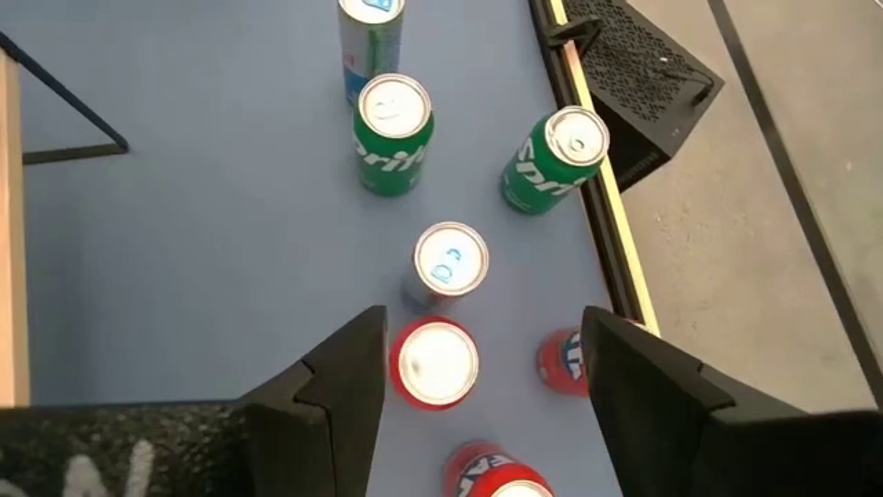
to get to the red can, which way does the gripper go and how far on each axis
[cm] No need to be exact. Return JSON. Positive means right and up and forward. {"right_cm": -2, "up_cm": -11, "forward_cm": 15}
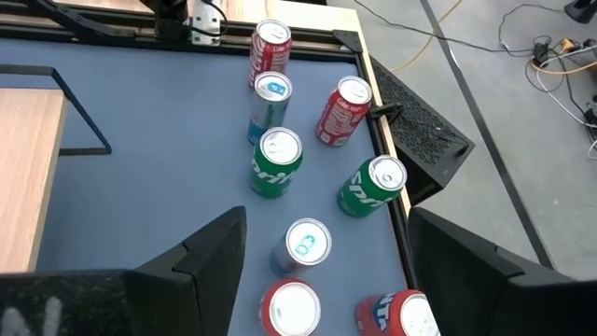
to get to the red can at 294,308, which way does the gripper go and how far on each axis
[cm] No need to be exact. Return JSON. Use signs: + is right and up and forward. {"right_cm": -2, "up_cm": -18, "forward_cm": 14}
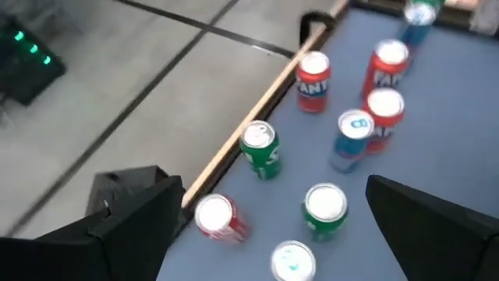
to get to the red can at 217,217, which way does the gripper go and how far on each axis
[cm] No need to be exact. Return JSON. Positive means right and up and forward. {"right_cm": -6, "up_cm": -17, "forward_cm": 21}
